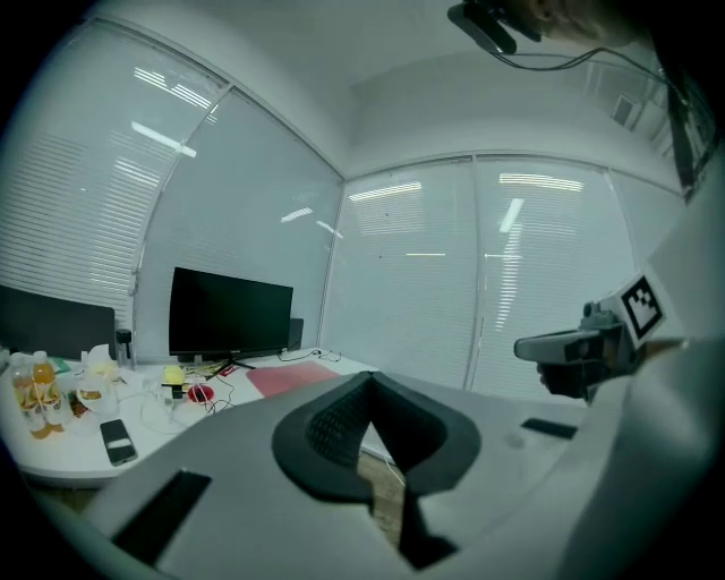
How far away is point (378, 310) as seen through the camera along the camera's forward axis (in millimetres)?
1211

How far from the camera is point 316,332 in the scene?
4.645 feet

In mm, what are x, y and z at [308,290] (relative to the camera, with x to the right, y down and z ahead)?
(-438, 8, 1316)

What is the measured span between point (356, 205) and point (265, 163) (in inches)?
31.87

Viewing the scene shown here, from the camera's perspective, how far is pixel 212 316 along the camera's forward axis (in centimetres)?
61.4

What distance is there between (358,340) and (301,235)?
2.963ft

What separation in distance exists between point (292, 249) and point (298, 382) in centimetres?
86.9

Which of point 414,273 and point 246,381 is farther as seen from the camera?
point 414,273

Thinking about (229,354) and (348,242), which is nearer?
(229,354)

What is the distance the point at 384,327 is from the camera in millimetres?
1173

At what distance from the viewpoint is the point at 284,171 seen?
1.008m

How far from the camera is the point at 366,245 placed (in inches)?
52.53

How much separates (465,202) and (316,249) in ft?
3.842

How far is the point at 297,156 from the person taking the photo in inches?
41.95

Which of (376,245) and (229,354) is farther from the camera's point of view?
(376,245)

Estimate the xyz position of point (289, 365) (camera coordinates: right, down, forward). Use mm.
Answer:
(-449, 458, 935)

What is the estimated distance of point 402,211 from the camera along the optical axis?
122.1 cm

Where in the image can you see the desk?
(67, 448)
